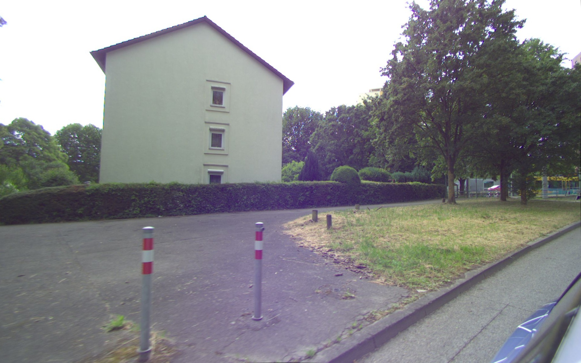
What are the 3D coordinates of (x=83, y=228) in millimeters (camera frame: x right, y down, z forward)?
(-6668, 1579, 9847)

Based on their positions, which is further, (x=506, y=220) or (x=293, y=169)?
(x=293, y=169)

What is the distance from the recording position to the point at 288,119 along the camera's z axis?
6327 centimetres

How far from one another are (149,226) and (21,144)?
55.3 m

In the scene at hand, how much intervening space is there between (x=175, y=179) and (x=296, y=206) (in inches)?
296

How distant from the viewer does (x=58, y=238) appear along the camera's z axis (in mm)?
7831

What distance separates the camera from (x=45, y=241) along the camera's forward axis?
24.0ft

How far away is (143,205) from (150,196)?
511 mm

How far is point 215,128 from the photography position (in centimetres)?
1901

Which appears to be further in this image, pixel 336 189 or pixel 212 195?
pixel 336 189

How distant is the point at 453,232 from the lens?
735 cm

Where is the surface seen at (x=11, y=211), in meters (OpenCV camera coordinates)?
(-10.63, 1.25, 11.63)

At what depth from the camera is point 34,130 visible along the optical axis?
1905 inches

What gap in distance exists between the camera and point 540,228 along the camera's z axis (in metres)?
8.32

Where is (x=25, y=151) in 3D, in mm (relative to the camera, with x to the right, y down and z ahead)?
(-39344, -3926, 45277)

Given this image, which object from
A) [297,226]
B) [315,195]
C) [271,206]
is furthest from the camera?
[315,195]

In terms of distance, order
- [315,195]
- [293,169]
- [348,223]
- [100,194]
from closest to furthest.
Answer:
[348,223], [100,194], [315,195], [293,169]

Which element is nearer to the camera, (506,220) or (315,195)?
(506,220)

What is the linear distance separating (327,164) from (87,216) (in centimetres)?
3460

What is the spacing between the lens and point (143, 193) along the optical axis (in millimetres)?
14017

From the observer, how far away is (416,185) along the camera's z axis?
25991mm

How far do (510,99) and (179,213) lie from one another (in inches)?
697

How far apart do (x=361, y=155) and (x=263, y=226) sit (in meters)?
38.9
